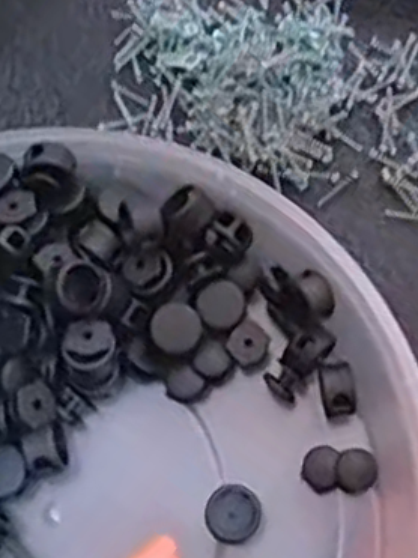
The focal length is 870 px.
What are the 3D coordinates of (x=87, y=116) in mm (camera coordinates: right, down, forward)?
(-46, -63, 338)

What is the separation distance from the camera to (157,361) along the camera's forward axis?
0.942 ft

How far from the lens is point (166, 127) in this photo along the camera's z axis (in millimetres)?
328

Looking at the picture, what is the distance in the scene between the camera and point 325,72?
12.72 inches

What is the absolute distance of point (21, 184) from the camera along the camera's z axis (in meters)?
0.287

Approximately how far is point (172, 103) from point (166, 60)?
1.9 cm

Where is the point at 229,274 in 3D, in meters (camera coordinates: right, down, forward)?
(0.007, -0.002, 0.292)

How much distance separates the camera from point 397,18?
0.339 meters

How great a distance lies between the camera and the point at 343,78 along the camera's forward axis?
32.4cm

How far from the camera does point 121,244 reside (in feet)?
0.938

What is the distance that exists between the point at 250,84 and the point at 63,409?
0.135m

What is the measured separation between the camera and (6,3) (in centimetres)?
36.4

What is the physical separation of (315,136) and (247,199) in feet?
0.174

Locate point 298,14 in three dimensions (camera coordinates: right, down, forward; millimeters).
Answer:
(36, -105, 338)

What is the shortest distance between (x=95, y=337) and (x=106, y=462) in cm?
4.9

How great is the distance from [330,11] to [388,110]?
0.156 feet

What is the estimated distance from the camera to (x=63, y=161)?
285 mm
